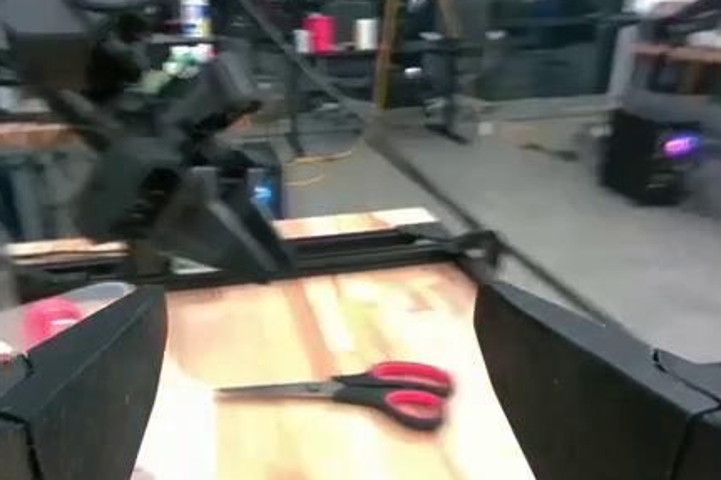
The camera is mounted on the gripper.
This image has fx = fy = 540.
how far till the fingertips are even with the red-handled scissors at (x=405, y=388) Roughly 10.8 inches ahead of the tips.
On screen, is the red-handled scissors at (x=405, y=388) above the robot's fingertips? No.
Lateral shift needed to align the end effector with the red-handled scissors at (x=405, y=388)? Close to 3.5 inches right.
